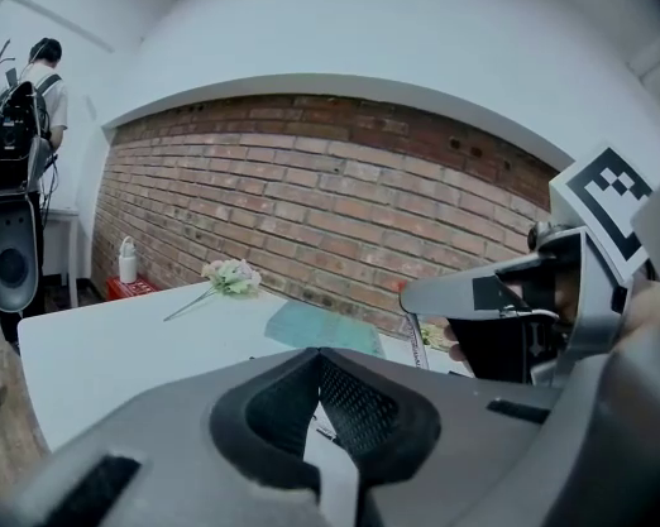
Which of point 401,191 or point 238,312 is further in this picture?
point 401,191

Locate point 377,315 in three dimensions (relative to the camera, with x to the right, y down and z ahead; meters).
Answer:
(0.145, 0.158, 0.566)

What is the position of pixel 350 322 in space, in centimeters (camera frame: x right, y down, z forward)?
(5.6, 15.7, 49.4)

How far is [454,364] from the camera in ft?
1.510

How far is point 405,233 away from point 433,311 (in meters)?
0.453

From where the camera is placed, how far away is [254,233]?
61.8cm

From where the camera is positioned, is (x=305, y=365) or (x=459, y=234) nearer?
(x=305, y=365)

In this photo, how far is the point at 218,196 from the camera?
63.8 centimetres

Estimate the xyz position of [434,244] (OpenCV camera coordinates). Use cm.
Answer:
(30.6, -5.4, 52.4)

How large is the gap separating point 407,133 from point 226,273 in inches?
27.15

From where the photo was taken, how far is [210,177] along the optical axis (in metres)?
0.641

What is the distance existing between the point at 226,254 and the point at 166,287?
430 millimetres

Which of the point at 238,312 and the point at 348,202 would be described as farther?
the point at 348,202

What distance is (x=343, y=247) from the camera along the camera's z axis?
570 millimetres

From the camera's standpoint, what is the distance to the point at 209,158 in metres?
0.638

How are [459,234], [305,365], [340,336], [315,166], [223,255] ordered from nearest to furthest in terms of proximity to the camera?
1. [305,365]
2. [340,336]
3. [459,234]
4. [315,166]
5. [223,255]

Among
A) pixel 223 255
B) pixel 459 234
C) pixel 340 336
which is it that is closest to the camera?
pixel 340 336

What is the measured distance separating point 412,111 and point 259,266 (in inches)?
28.82

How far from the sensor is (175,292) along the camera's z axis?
0.388m

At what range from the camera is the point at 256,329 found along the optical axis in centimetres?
38.7

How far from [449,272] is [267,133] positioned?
2.527 feet

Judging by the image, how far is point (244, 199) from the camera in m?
0.618

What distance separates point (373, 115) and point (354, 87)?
0.372 feet
